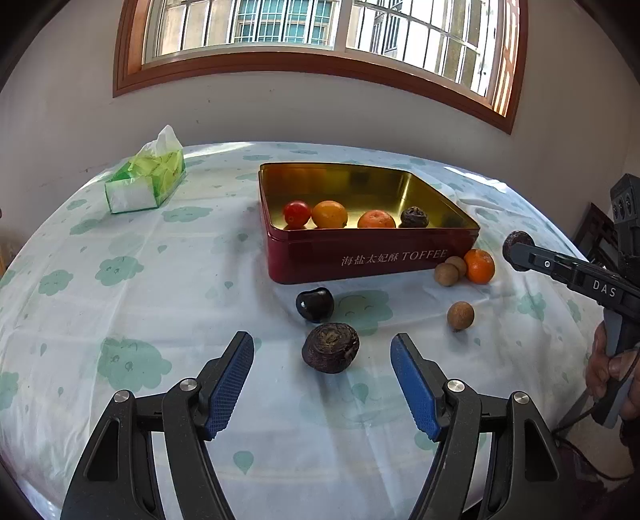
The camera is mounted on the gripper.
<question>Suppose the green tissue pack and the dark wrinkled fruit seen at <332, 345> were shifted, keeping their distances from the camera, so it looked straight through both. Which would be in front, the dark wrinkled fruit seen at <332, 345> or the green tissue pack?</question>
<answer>the dark wrinkled fruit</answer>
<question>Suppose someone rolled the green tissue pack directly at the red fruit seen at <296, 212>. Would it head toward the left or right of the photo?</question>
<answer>right</answer>
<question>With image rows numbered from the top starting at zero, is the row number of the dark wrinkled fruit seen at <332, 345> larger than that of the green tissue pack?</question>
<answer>yes</answer>
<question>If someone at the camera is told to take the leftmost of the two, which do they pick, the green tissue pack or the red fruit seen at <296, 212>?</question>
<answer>the green tissue pack</answer>
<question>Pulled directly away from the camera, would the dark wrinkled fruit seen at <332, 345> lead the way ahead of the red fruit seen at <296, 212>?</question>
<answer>no</answer>
